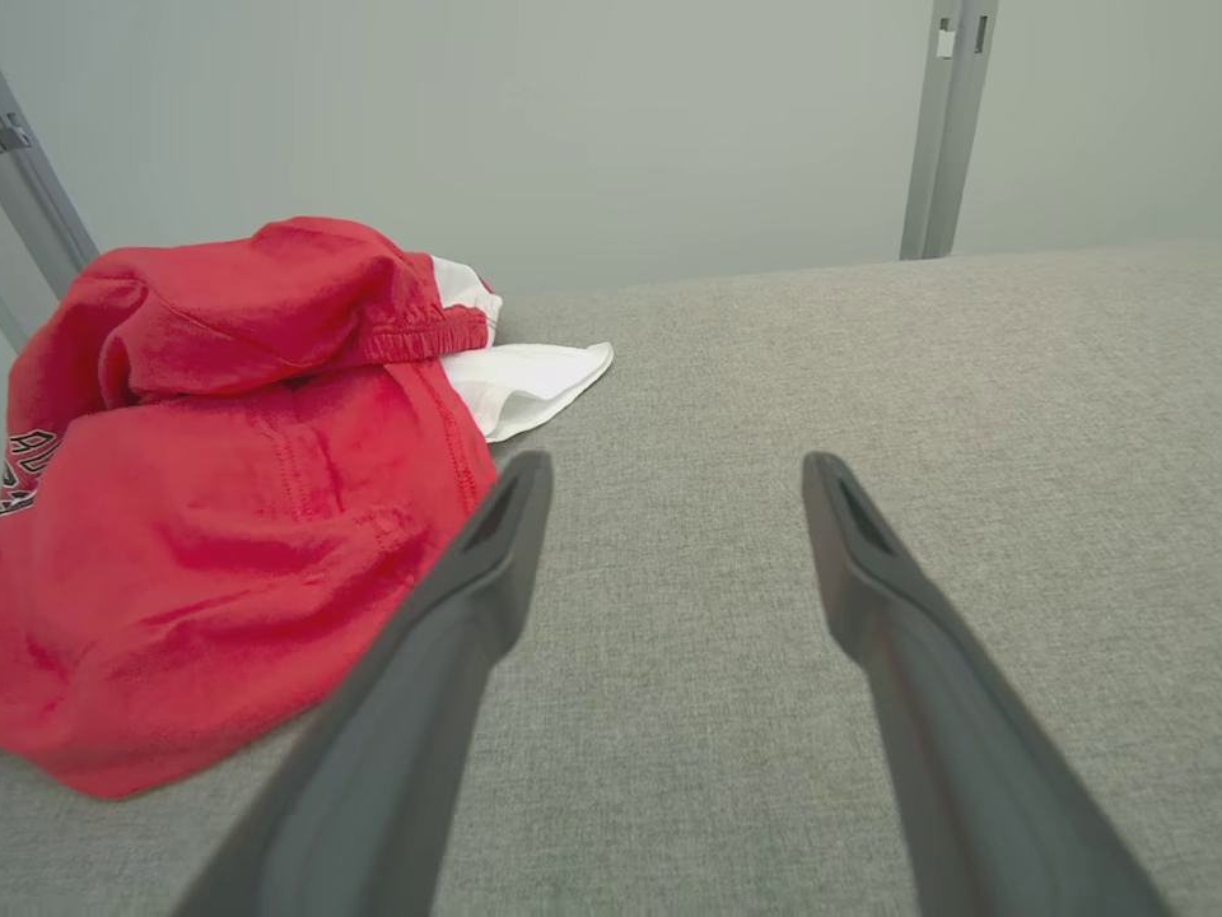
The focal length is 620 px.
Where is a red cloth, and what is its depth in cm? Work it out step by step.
Position in the image: (191, 568)
Opposite edges: (6, 747), (390, 243)
Size in pixels = √((390 - 6)² + (747 - 243)²) = 634 px
Actual size ≈ 21.9 cm
Depth = focal length × actual size / size in pixels = 620 × 21.9 / 634 = 21.4 cm
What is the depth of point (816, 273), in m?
0.45
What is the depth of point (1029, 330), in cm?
33.5
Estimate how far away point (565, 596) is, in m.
0.22
